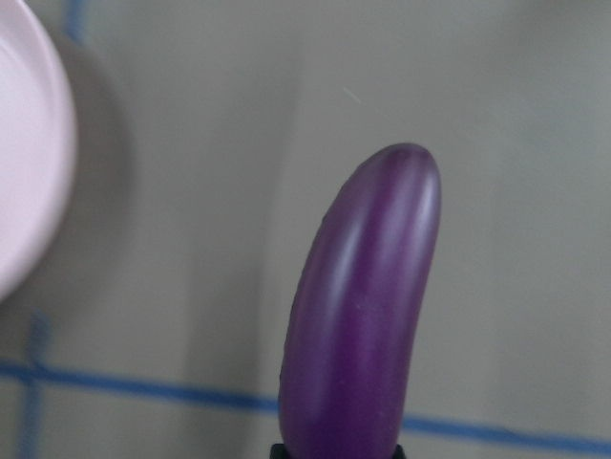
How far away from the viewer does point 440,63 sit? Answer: roughly 11.5in
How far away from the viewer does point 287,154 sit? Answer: roughly 11.3in
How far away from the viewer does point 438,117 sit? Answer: roughly 11.4in
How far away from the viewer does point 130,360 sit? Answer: roughly 10.9in
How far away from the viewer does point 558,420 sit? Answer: roughly 10.9in
